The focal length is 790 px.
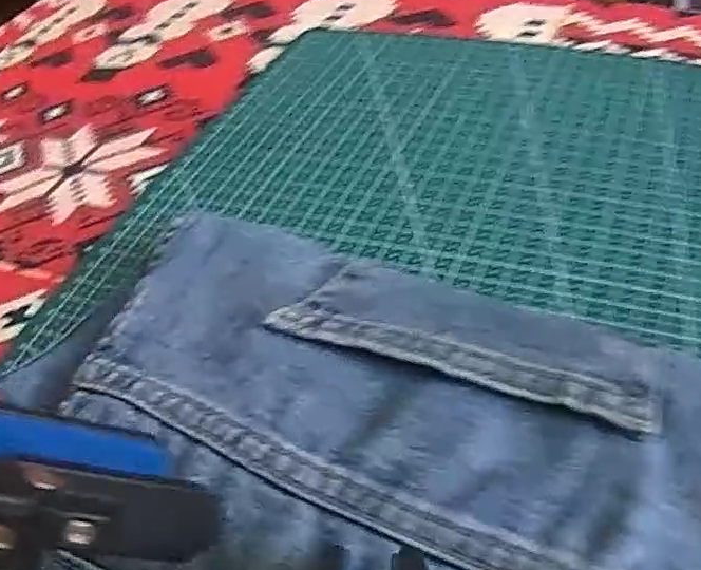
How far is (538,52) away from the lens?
42.8 cm

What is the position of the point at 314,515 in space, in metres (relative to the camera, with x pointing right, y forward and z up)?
(-0.010, 0.196, -0.059)

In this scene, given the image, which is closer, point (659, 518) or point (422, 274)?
point (659, 518)

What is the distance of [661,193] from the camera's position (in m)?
0.317

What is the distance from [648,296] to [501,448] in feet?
0.353

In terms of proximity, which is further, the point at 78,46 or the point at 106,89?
the point at 78,46

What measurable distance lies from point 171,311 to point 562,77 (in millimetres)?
252

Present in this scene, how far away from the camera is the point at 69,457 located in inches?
6.40

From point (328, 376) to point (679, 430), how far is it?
0.102 metres

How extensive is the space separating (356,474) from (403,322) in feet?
0.184

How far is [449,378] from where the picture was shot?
22.1 cm

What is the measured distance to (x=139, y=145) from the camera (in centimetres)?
41.9

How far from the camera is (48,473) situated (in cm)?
14.2

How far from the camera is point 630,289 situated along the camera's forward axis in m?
0.278

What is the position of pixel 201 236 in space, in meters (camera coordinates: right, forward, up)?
(-0.056, 0.294, 0.019)

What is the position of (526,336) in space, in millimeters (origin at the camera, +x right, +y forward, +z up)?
(53, 231, -15)

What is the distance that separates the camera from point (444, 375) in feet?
0.730

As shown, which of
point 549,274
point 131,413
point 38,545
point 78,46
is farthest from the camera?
point 78,46

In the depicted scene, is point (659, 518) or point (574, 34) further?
point (574, 34)

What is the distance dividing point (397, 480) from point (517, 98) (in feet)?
0.825

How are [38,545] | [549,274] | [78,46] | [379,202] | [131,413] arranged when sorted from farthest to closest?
1. [78,46]
2. [379,202]
3. [549,274]
4. [131,413]
5. [38,545]

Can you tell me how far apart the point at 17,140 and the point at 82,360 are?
0.815 ft

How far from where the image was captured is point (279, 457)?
212 mm
